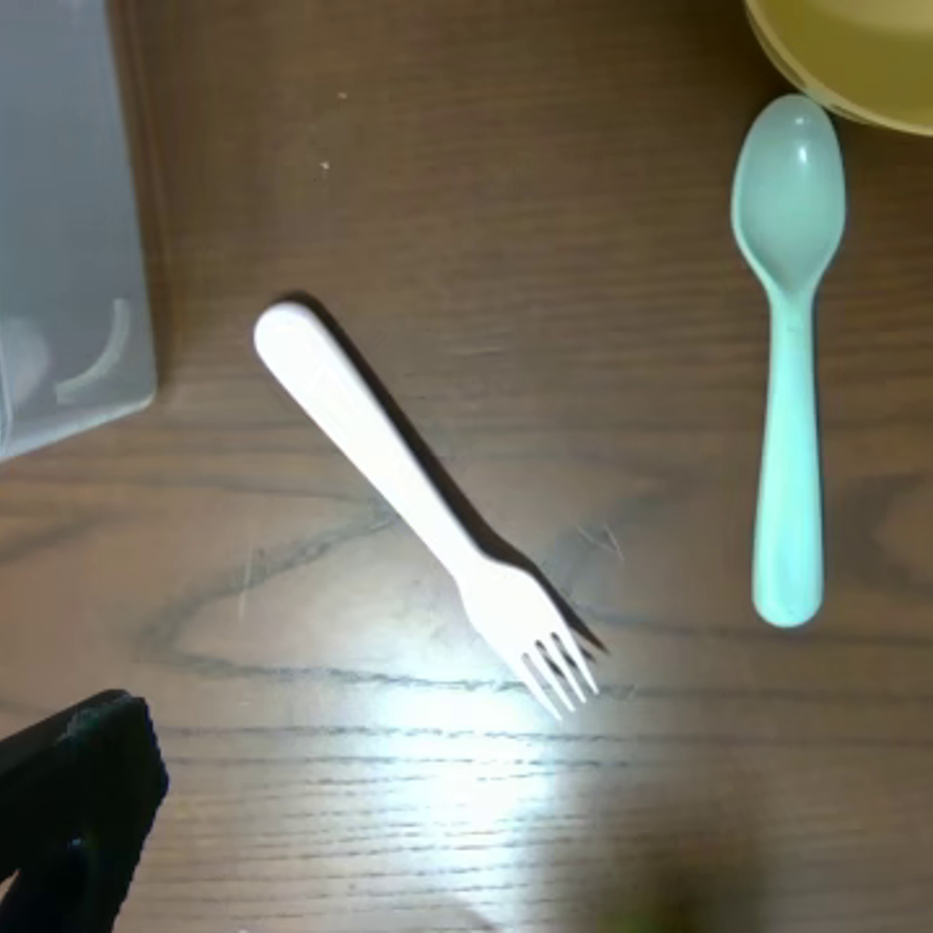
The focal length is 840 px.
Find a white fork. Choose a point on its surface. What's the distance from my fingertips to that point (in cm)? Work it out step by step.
Where the fingertips would meet: at (545, 771), depth ~ 9.5 cm
White fork: at (426, 506), depth ~ 27.2 cm
Ahead = object depth - fingertip depth = 27.2 - 9.5 = 17.7 cm
Right of the fingertips ~ -3.9 cm
Down from the fingertips ~ -2.1 cm
Distance = sqrt(ahead**2 + right**2 + down**2) = sqrt(17.7**2 + (-3.9)**2 + (-2.1)**2) = 18.2 cm
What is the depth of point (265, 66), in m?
0.26
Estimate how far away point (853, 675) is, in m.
0.28
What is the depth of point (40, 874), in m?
0.08
